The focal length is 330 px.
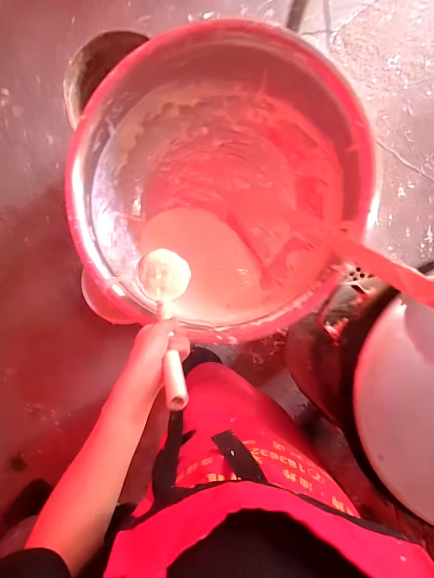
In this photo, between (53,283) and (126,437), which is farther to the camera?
(53,283)

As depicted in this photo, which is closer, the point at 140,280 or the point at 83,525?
the point at 83,525

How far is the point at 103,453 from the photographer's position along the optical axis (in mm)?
335

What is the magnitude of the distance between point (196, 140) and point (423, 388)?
0.61m

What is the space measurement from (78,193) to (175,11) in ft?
3.71

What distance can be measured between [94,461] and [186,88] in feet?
2.18

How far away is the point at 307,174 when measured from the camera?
2.343 ft

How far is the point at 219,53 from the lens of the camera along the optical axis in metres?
0.60

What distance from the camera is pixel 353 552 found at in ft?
0.70

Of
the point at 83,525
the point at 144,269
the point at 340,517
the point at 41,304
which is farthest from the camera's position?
the point at 41,304

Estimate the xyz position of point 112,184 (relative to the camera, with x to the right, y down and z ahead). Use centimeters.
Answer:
(-22.2, -21.7, 69.6)

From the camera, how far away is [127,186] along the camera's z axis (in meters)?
0.72

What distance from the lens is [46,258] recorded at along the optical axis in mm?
1275

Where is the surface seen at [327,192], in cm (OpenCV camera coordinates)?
(21.0, -18.6, 68.9)

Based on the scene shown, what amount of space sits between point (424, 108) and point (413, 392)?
4.134 ft

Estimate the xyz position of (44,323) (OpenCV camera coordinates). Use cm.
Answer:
(-71.0, 14.4, 129.0)

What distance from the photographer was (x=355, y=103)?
562 mm

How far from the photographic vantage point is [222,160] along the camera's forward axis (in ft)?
2.38

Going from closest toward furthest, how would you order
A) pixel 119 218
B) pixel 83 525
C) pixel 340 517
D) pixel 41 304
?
pixel 340 517 → pixel 83 525 → pixel 119 218 → pixel 41 304

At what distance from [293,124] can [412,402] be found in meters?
0.53

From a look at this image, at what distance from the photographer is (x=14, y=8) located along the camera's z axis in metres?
1.30

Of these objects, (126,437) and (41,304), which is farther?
(41,304)

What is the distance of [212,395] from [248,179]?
44.8 centimetres
